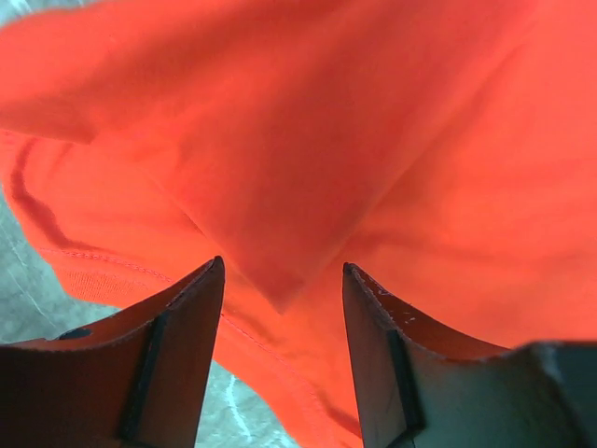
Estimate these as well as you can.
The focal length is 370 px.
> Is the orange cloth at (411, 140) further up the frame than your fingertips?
yes
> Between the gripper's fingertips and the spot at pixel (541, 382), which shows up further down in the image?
the spot at pixel (541, 382)
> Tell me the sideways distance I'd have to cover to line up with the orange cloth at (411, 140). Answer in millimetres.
right: 56
